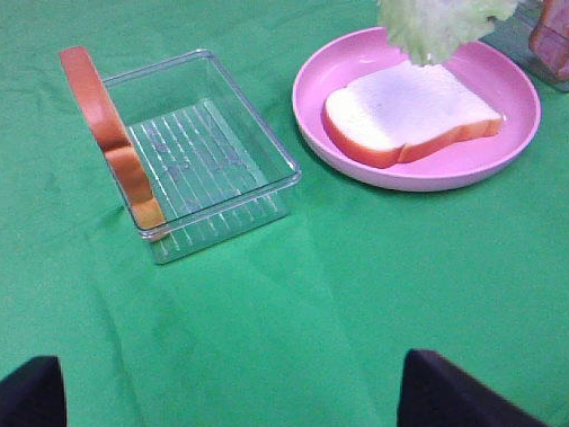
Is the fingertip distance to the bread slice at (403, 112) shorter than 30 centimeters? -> No.
